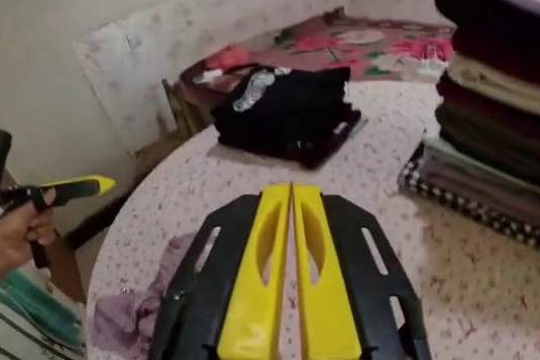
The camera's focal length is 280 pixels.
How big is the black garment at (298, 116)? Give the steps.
Real span ≈ 41.9 cm
Edge pixels: (213, 116), (359, 117)
Span in the image = √((359 − 213)² + (117 − 116)²) = 146 px
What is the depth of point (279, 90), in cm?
73.8
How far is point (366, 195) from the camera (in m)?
0.592
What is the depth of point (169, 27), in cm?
173.5
